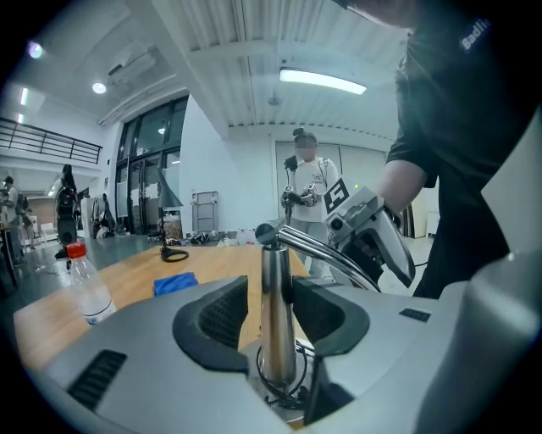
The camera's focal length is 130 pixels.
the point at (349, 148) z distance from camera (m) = 2.91
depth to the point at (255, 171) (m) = 2.82
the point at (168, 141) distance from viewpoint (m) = 2.80
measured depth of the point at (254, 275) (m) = 0.47
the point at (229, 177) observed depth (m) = 2.76
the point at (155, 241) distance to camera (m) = 2.32
